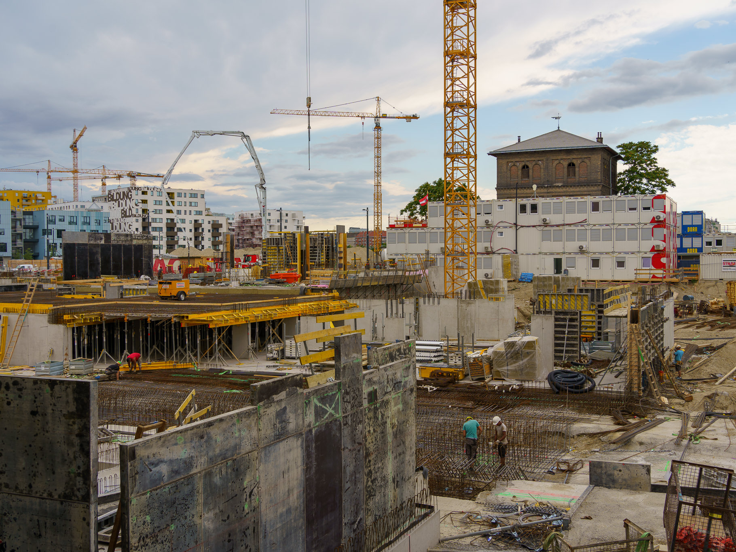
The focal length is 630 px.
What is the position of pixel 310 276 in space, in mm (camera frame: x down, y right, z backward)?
(43, -6137, -68014)

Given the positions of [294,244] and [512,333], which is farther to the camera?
[294,244]

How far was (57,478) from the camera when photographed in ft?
22.6

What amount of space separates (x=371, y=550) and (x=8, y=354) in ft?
92.3

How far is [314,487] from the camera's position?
30.9 feet

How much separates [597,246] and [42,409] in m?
54.4

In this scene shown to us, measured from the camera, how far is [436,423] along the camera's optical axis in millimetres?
19040

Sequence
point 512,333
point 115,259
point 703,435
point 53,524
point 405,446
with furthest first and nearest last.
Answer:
1. point 115,259
2. point 512,333
3. point 703,435
4. point 405,446
5. point 53,524

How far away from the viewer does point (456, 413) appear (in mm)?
20484

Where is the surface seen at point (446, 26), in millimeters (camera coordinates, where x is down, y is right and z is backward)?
(-19733, 6217, -49868)

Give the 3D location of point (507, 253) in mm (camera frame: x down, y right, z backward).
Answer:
(-2064, 12973, -58540)

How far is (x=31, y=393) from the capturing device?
7.02 meters

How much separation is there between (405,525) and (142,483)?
19.3 feet

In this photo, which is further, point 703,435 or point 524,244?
point 524,244

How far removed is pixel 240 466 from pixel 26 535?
7.98 ft

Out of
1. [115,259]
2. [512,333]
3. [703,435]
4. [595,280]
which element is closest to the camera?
[703,435]

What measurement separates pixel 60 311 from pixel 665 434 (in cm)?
2774

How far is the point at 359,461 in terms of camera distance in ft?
34.5

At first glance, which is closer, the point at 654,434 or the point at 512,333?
the point at 654,434

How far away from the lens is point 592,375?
24.9 meters

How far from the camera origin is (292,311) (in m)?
34.2

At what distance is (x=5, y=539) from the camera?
7.27 meters

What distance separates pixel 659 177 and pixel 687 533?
69.3 meters
